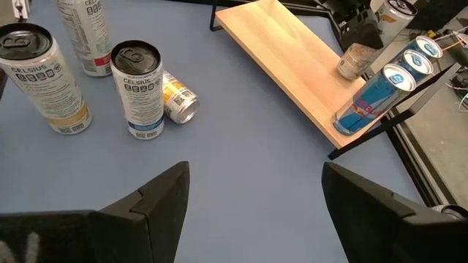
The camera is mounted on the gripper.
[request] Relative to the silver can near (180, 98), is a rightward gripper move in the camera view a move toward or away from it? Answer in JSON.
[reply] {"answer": "away from"}
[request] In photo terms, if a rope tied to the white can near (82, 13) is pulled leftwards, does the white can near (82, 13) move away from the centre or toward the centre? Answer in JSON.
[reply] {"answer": "away from the centre"}
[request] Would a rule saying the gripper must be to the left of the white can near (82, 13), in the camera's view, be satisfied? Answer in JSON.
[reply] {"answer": "no"}
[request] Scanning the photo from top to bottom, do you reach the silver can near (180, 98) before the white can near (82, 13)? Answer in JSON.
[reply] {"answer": "no"}
